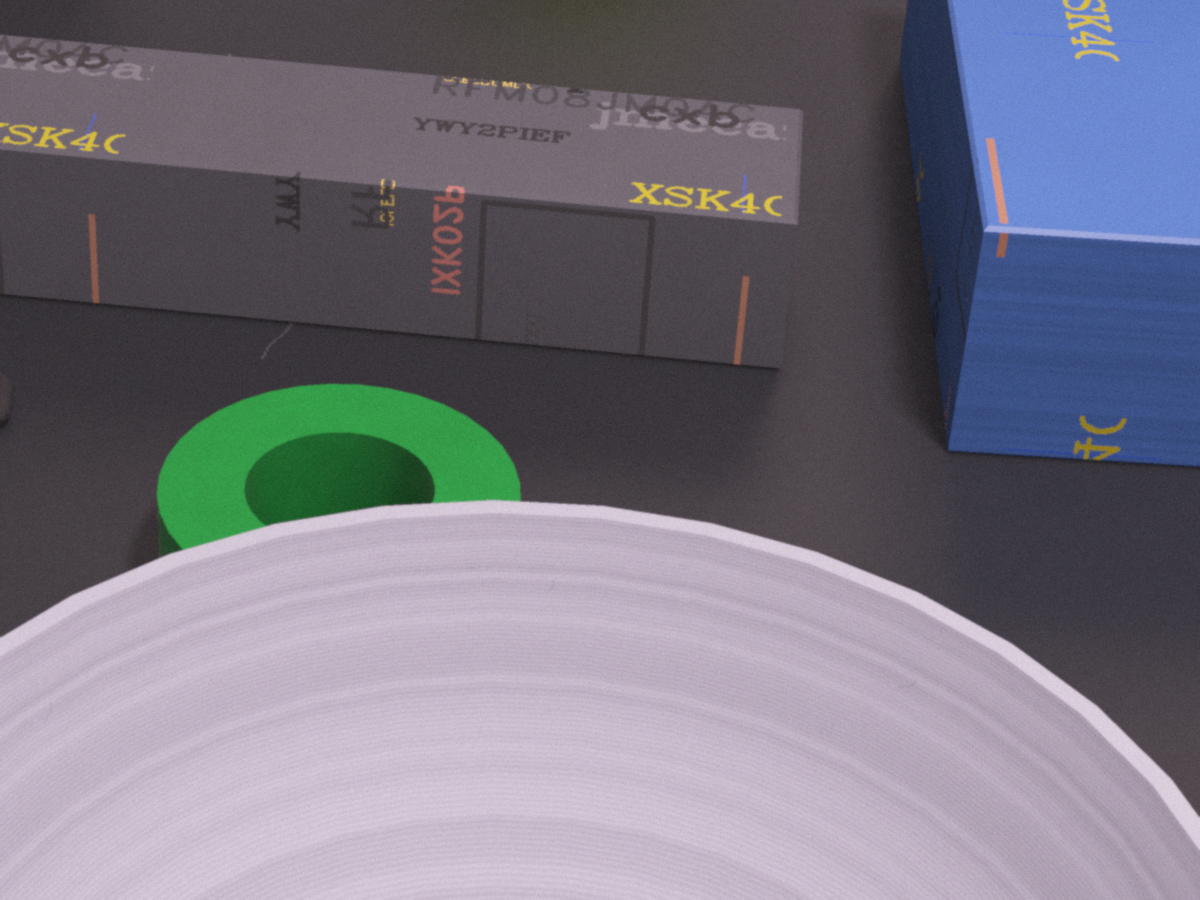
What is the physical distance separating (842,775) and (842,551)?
0.097 metres

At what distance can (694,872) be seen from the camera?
16.92 inches

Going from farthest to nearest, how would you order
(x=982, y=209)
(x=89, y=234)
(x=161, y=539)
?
(x=89, y=234) → (x=982, y=209) → (x=161, y=539)

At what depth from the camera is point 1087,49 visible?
0.570 m

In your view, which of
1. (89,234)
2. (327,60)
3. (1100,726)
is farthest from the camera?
(327,60)

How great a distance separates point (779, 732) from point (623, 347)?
147 millimetres

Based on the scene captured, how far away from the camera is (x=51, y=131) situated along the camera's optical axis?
55.1 centimetres

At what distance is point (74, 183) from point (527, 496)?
106 mm

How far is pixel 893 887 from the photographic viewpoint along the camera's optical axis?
41.8 centimetres

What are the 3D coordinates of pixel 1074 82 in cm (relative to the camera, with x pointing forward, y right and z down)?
(55.9, 9.1, -7.0)

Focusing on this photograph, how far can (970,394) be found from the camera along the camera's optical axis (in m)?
0.535

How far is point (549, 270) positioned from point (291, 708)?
5.84 inches

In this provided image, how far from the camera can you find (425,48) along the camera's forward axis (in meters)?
0.656

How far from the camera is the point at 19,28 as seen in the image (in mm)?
652

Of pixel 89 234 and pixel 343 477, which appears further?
pixel 89 234

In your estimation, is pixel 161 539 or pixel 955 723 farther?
pixel 161 539

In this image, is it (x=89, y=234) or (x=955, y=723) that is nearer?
(x=955, y=723)

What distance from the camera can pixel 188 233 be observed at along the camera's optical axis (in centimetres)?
55.4

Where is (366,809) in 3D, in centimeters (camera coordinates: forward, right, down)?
(43.0, -3.4, 5.3)

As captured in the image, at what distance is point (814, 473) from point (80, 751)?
174 mm

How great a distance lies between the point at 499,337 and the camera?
56.2cm

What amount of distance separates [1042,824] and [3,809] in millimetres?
143

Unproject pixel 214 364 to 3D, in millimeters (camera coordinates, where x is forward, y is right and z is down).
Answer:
(552, -73, -16)
